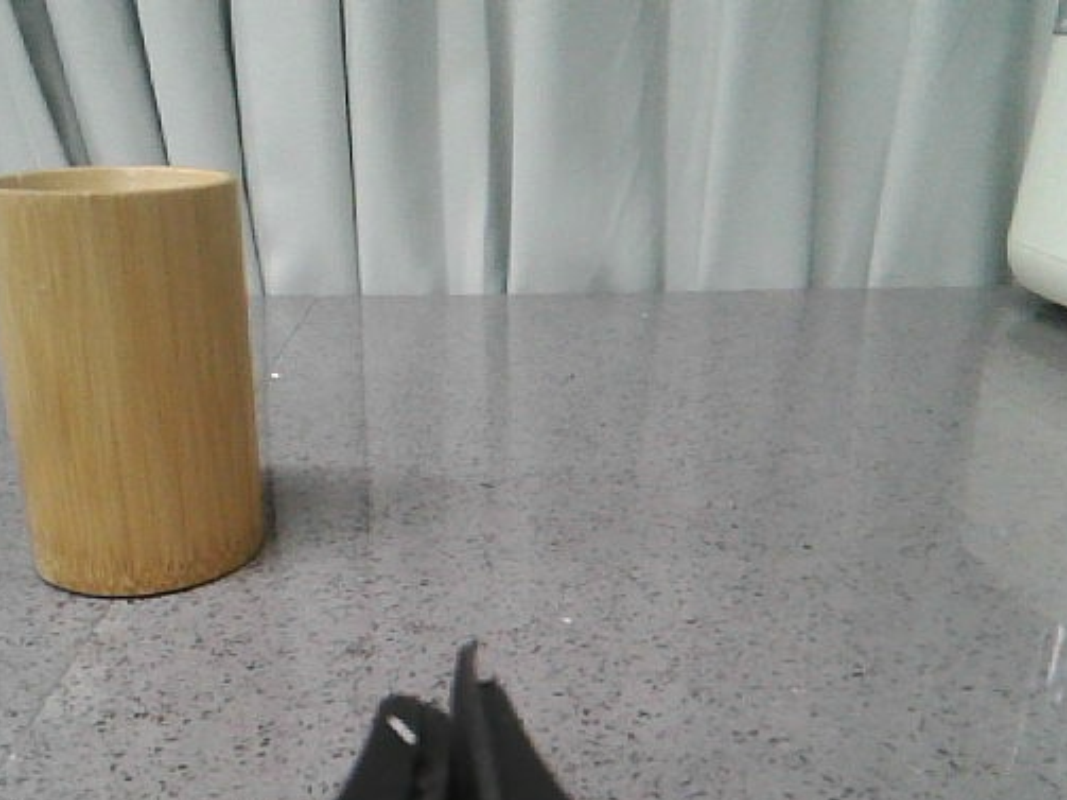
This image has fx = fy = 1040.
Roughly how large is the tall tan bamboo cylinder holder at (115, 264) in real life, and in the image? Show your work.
Physical size ≈ 14.8 cm
Edges: (102, 168), (139, 593)
Apparent size = √((139 - 102)² + (593 - 168)²) = 427 px
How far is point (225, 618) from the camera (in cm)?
33.3
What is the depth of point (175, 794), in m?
0.26
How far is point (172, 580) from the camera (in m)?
0.35
